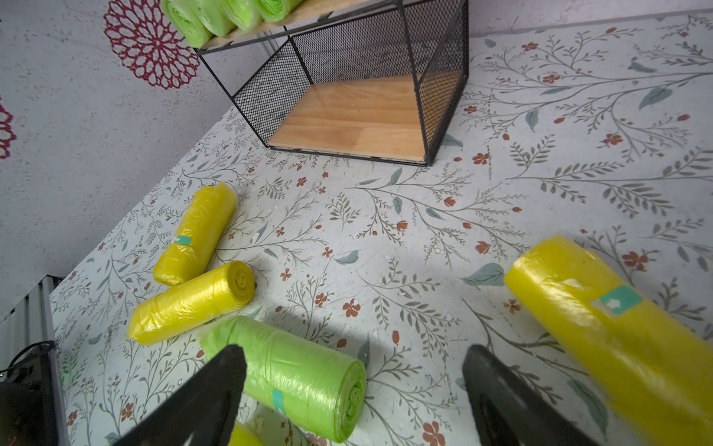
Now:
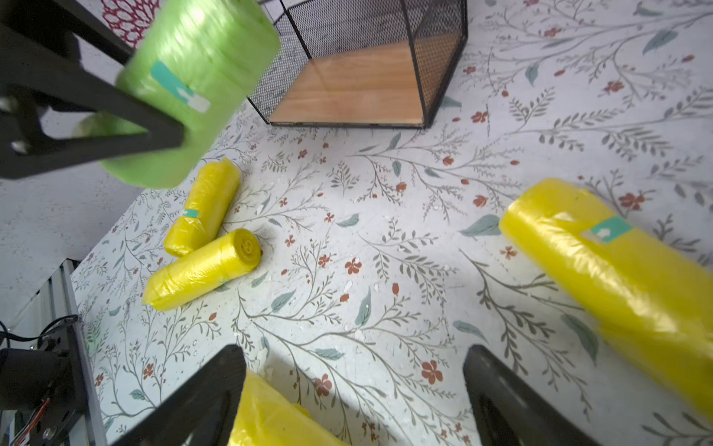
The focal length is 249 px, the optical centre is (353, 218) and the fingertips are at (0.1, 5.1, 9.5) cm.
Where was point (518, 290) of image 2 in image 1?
[523, 348]
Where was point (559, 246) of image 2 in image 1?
[568, 313]
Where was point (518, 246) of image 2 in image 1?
[523, 303]
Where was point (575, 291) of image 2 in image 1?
[586, 361]
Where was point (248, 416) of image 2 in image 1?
out of view
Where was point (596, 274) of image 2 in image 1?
[608, 348]
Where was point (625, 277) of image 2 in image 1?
[638, 356]
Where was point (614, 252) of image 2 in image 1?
[625, 327]
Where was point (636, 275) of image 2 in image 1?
[649, 355]
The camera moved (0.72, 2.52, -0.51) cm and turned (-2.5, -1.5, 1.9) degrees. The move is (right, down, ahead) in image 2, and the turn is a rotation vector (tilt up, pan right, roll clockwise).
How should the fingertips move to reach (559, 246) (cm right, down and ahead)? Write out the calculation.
In image 1: (568, 313)
Lens distortion: small, but non-square pixels can throw off triangulation
Depth ≈ 15.0 cm
Right of the camera = (x - centre x) × depth / focal length = (559 - 353) × 15.0 / 249 = 12.4 cm
Down from the camera = (y - centre y) × depth / focal length = (246 - 218) × 15.0 / 249 = 1.7 cm
Offset = (right, down, depth) - fingertips = (12.4, 1.7, 15.0) - (0.1, 5.1, 9.5) = (12.3, -3.4, 5.5) cm
Between the fingers? no
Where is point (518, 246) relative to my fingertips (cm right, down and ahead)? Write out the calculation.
In image 1: (523, 303)
Lens distortion: small, but non-square pixels can throw off triangulation
Depth ≈ 17.8 cm
Right of the camera = (x - centre x) × depth / focal length = (518 - 353) × 17.8 / 249 = 11.8 cm
Down from the camera = (y - centre y) × depth / focal length = (246 - 218) × 17.8 / 249 = 2.0 cm
Offset = (right, down, depth) - fingertips = (11.8, 2.0, 17.8) - (0.1, 5.1, 9.5) = (11.7, -3.1, 8.3) cm
Between the fingers? no
